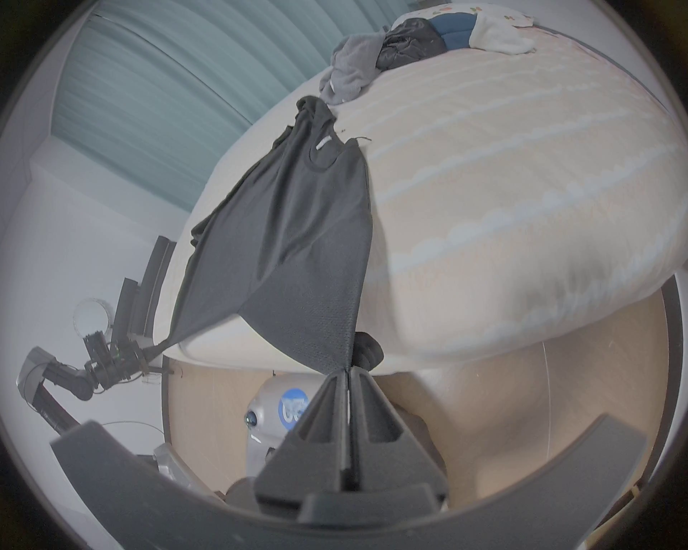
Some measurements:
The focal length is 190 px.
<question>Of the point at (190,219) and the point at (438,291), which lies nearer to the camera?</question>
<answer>The point at (438,291).</answer>
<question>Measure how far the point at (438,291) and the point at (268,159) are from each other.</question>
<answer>~0.453 metres.</answer>
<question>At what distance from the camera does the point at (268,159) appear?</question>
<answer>~0.377 metres.</answer>
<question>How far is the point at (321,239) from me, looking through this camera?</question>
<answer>~0.178 metres.</answer>
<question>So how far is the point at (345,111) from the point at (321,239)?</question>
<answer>~0.310 metres.</answer>
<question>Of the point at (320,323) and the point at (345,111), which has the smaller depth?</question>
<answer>The point at (320,323).</answer>
